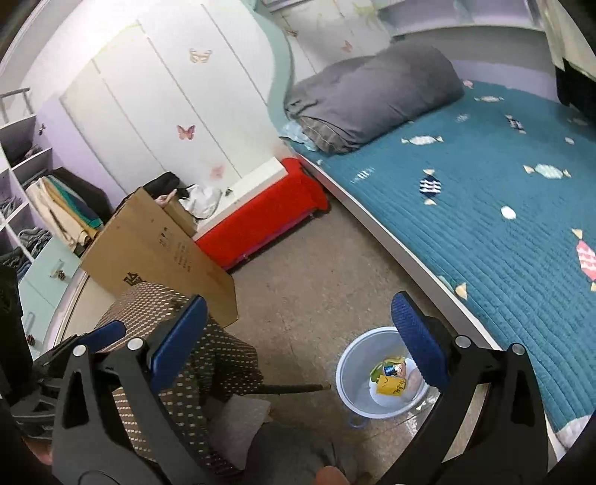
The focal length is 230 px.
### Tell me the distance from the viewpoint to point 448,175. Roughly is fine.
About 22in from the camera.

### From where this photo was taken, how far away is point 272,213? Roughly is fine.
It's 52in away.

### please estimate depth for point 444,145
Roughly is fine.
It's about 26in away.

### How much distance separates the camera from the small printed wrapper at 392,370? Roughly is fine.
Roughly 24in.

### Camera-to-point 393,180 range? Roughly is fine.
It's roughly 26in from the lens.

### Report the depth value at point 149,209. Roughly is fine.
Roughly 38in.

### Measure the straight-line distance from point 448,175 to the small printed wrapper at 392,370. Roughly is fine.
Close to 25in.

